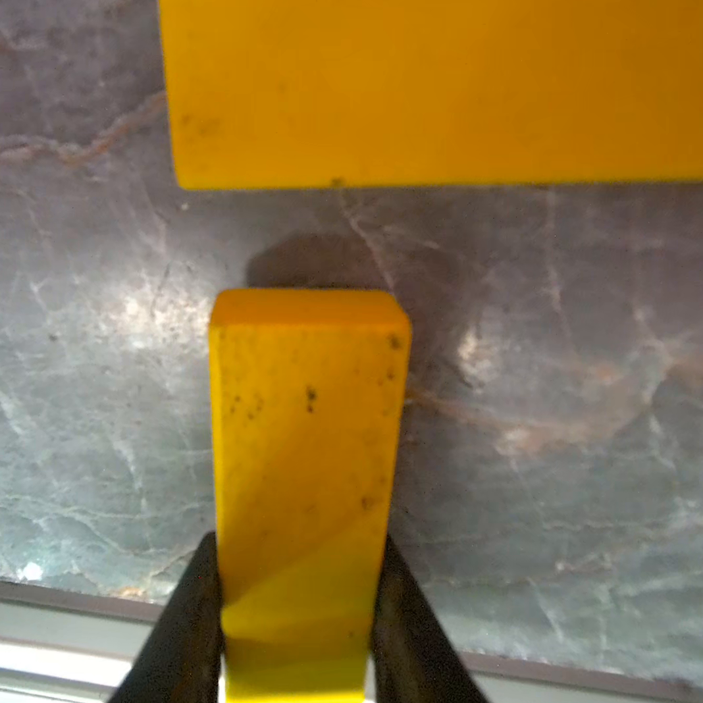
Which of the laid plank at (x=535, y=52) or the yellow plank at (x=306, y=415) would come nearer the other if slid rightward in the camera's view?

the yellow plank

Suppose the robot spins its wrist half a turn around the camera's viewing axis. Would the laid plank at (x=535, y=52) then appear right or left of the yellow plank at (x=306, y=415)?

left

